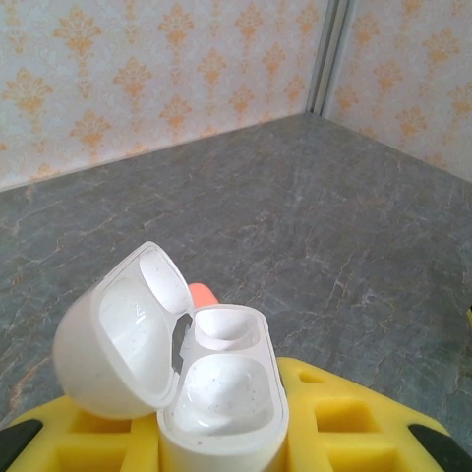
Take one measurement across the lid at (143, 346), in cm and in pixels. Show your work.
True span: about 2.2 cm
Edges: (95, 286), (176, 386)
Span in the image = sqrt((176 - 95)^2 + (386 - 286)^2) = 129 px
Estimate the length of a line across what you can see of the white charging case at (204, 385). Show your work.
True span: about 3.9 cm
Edges: (83, 295), (282, 444)
Span in the image = sqrt((282 - 83)^2 + (444 - 295)^2) = 249 px
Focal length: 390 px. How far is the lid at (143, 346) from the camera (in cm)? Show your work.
Distance from the camera = focal length * true span / span in the image = 390 * 2.2 / 129 = 6.7 cm
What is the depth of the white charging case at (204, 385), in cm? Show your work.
Distance from the camera = focal length * true span / span in the image = 390 * 3.9 / 249 = 6.1 cm
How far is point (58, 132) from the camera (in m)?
0.52
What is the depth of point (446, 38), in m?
0.61
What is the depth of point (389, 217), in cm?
49.2
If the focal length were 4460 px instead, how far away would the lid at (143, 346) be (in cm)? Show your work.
Distance from the camera = focal length * true span / span in the image = 4460 * 2.2 / 129 = 76.1 cm
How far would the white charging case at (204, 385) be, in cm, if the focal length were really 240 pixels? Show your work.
Distance from the camera = focal length * true span / span in the image = 240 * 3.9 / 249 = 3.8 cm
